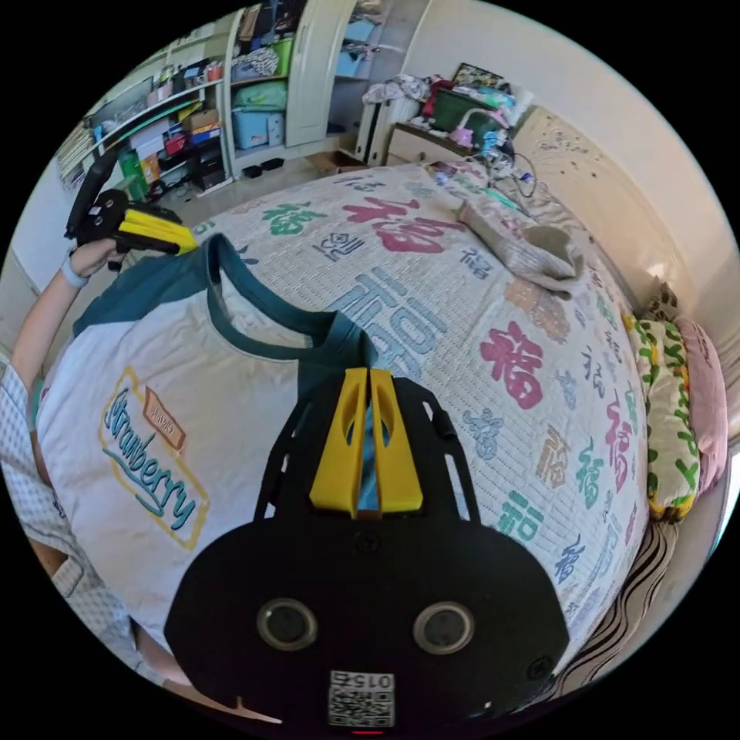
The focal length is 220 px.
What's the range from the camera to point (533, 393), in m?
0.265 meters
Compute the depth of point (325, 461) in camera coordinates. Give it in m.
0.069 meters
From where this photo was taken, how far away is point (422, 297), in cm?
28.4 centimeters
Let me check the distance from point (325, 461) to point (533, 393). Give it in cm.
32.3 centimeters
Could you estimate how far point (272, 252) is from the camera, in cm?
27.6 centimeters
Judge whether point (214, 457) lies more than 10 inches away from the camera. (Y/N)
N
